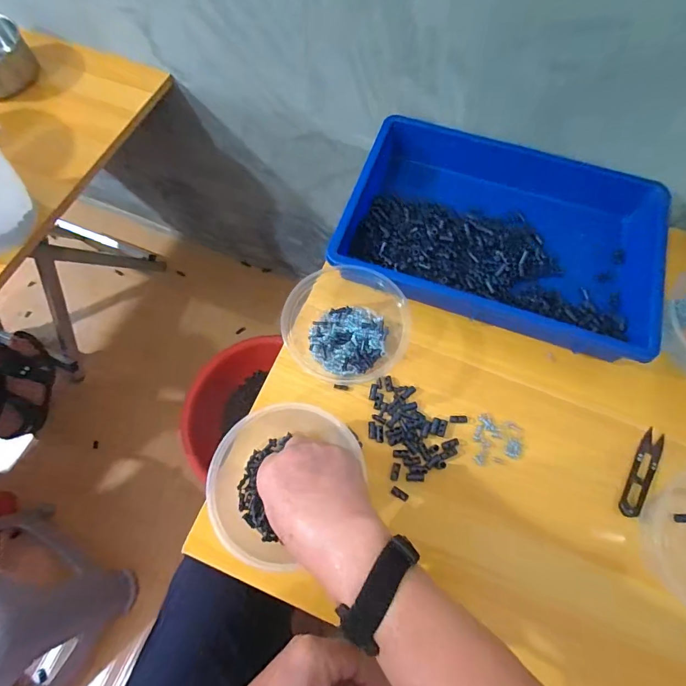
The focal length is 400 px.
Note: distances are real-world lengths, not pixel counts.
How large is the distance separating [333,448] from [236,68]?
22.68 inches

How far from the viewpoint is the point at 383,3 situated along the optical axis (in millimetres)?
448

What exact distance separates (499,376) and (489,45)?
370 mm

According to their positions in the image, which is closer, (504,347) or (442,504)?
(442,504)

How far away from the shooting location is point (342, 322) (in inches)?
18.98

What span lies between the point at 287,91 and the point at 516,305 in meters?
0.447

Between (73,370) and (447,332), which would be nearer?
(447,332)

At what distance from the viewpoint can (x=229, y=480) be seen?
413 millimetres

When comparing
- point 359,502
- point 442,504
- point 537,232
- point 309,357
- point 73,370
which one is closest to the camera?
point 359,502

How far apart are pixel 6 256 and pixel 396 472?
579 mm

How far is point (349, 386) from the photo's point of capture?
1.509ft

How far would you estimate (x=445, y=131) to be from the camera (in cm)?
54.9

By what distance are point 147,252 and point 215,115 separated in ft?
1.643

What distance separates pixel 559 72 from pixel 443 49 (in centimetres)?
13.1

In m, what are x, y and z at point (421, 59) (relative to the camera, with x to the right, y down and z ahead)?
(0.093, -0.334, 0.476)

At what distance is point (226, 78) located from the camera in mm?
625

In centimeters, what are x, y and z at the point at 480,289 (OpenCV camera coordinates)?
(16.8, -6.5, 49.5)

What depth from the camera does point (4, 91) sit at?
0.654 m

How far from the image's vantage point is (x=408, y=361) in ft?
1.534

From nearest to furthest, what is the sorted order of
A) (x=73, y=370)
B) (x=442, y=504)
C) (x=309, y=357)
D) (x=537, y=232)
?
(x=442, y=504) → (x=309, y=357) → (x=537, y=232) → (x=73, y=370)

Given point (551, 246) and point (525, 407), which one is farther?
point (551, 246)

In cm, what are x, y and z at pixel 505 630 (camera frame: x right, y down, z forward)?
(15.3, 27.0, 38.0)

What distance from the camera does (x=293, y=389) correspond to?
0.459 metres
